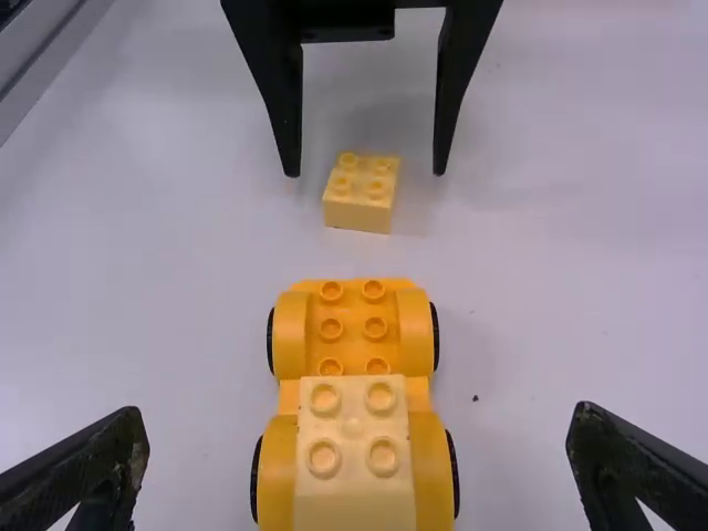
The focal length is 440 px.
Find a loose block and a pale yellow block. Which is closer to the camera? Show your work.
Loose block: pixel (362, 194), depth: about 19.8 cm
Pale yellow block: pixel (354, 443), depth: about 11.8 cm
Compare the depths: 11.8 < 19.8
Answer: pale yellow block
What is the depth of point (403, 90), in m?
0.278
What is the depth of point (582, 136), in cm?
24.7
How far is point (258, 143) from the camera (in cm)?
25.1
